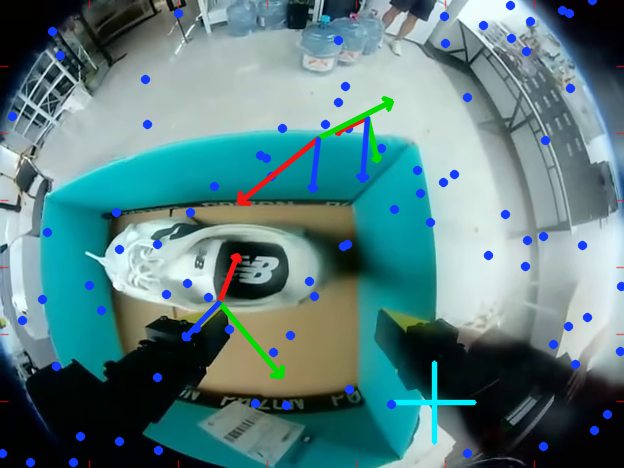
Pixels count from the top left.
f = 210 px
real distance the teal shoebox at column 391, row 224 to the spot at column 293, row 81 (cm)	30.7
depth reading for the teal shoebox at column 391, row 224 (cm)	16.3
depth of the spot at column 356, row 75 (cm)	30.6
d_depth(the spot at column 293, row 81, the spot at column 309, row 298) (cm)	4.3
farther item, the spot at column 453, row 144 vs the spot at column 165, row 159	spot at column 453, row 144
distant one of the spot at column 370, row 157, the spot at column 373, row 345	spot at column 373, row 345
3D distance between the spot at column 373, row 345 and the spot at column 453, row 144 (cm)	39.0
